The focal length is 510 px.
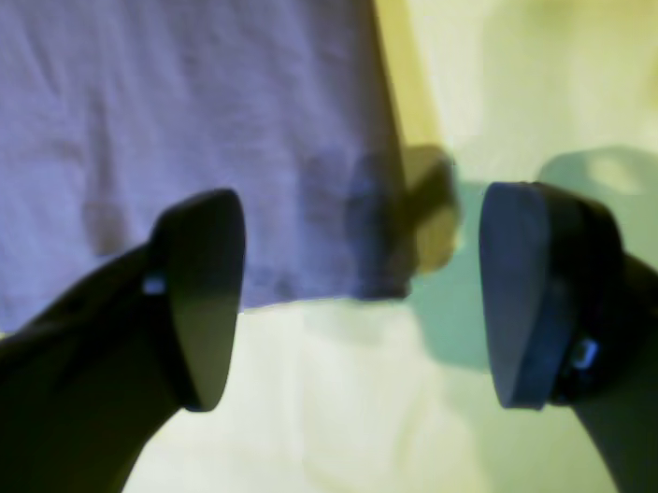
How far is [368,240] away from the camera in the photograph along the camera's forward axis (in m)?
0.182

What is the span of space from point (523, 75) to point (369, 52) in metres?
0.047

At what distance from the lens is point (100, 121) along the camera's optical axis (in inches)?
8.89

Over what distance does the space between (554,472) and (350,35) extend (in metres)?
0.170

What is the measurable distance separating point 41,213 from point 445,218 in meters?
0.212

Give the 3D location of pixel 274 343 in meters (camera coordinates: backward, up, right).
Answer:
(-0.227, -0.042, -0.023)

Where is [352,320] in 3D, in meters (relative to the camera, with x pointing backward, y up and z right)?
(-0.201, -0.029, 0.010)

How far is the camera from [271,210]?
7.79 inches

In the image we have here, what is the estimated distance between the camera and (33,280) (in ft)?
0.984

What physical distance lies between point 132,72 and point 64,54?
1.47 inches

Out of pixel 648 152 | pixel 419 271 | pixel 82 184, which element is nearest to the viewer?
pixel 648 152

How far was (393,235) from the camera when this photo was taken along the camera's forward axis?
6.96 inches

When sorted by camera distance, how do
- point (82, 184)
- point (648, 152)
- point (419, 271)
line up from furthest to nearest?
point (82, 184) > point (419, 271) > point (648, 152)

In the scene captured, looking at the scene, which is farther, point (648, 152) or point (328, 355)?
point (328, 355)

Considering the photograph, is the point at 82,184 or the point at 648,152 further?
the point at 82,184

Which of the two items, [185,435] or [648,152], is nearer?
[648,152]

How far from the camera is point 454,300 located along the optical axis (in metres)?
0.177

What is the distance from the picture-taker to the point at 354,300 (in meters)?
0.196

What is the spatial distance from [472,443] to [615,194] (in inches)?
4.41

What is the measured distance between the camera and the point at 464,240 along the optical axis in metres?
0.166

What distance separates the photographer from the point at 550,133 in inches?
5.52

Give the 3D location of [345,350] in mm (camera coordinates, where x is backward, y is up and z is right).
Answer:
(-209, -43, 7)

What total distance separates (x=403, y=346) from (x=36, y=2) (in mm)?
205
